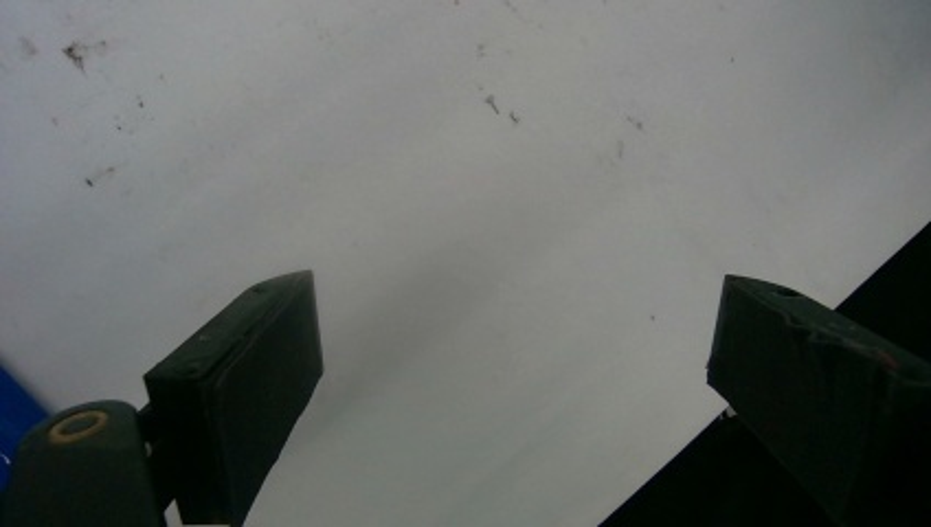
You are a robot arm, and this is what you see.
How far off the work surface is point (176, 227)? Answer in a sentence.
Measured up from the work surface, point (176, 227) is at 0.0 centimetres.
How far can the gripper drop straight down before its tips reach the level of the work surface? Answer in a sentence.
To bring its tips level with the work surface, the hand must descend 7.1 centimetres.
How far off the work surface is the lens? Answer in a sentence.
The lens's height over the work surface is 18.1 centimetres.
